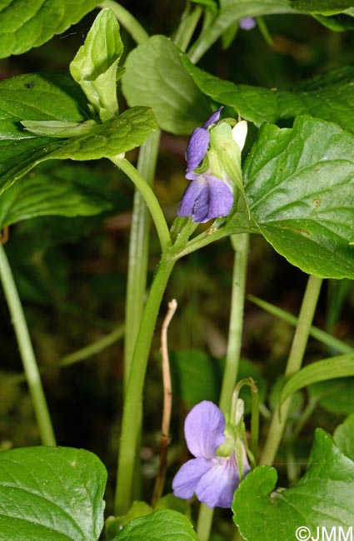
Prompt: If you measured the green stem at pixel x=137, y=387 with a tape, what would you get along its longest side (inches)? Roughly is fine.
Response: 2

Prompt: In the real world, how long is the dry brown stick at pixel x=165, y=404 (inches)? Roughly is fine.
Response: 2

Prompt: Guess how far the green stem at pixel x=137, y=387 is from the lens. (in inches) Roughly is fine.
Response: 9

